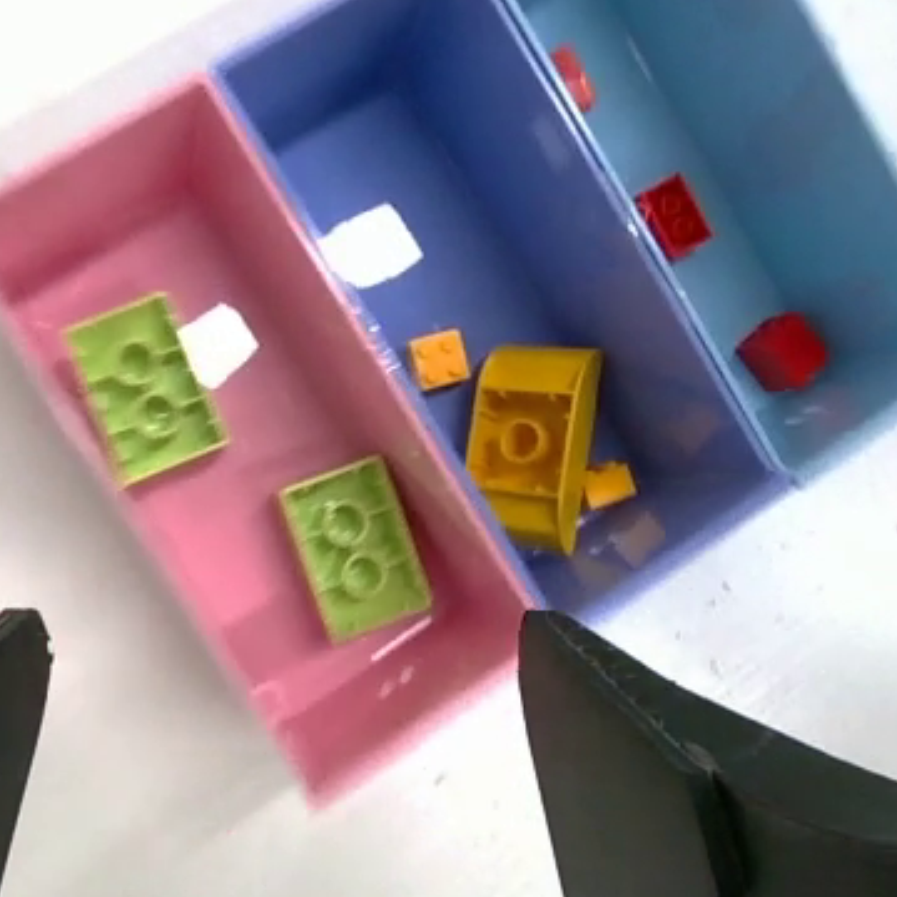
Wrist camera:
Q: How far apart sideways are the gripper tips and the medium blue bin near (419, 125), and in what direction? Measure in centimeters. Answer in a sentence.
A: Measured left/right from the fingertips, the medium blue bin near (419, 125) sits 4.0 cm to the right.
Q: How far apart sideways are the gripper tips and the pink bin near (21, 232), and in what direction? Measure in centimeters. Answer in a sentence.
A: Measured left/right from the fingertips, the pink bin near (21, 232) sits 6.9 cm to the left.
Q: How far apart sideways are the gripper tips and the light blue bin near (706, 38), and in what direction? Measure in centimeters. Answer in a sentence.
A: Measured left/right from the fingertips, the light blue bin near (706, 38) sits 12.4 cm to the right.
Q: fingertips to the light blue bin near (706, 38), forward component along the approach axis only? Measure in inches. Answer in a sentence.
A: The gripper's remaining advance to be level with the light blue bin near (706, 38) is 8.3 in.
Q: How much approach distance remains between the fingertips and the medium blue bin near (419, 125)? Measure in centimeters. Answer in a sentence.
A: Counting only the direction the gripper points, the medium blue bin near (419, 125) is ahead of the jaw tips by 21.0 cm.
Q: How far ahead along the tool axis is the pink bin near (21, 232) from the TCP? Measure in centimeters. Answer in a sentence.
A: In the gripper's forward direction, the gap from the tips to the pink bin near (21, 232) measures 13.5 cm.
